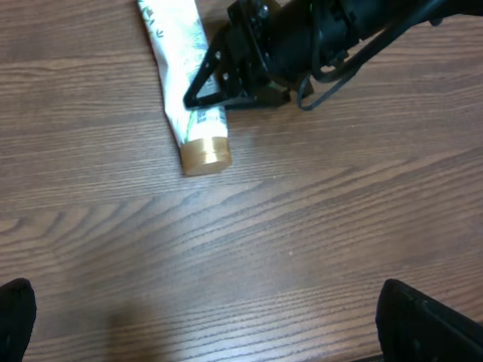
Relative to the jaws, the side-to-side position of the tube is 3.0 cm to the left.
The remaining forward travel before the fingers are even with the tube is 30.4 cm.
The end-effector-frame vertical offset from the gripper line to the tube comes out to 7.9 cm up.
